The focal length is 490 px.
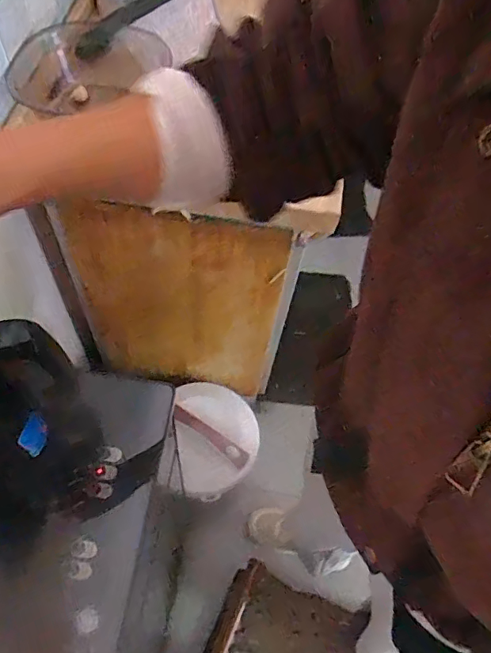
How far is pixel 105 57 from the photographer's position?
2.628ft

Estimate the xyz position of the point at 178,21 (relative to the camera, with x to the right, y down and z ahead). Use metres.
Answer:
(-0.110, -0.477, 0.827)

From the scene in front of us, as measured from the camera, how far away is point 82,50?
0.81 m

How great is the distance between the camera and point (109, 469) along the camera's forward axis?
506 mm

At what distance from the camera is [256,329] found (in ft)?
3.19

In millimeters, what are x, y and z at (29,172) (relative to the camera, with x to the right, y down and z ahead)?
(-123, -85, 280)

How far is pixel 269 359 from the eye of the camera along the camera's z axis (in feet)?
3.52

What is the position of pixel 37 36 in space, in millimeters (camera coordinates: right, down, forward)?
(-306, -418, 745)

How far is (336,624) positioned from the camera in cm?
82.9

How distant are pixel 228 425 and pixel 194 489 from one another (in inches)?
6.04

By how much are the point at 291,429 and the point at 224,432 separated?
0.30 metres

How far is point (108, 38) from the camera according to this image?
0.83 meters

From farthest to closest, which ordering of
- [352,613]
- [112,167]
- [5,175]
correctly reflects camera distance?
[352,613]
[112,167]
[5,175]

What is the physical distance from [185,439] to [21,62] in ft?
2.30

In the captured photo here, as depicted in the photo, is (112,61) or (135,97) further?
(112,61)

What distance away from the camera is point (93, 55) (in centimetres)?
81.9

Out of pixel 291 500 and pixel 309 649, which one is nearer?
pixel 309 649

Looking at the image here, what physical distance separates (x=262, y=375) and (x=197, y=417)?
186mm

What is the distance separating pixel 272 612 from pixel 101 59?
95.9cm

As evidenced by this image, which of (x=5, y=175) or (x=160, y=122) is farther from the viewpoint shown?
(x=160, y=122)

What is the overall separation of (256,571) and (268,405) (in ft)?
1.67

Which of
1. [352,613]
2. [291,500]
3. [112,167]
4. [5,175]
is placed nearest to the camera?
[5,175]

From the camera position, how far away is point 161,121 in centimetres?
31.0
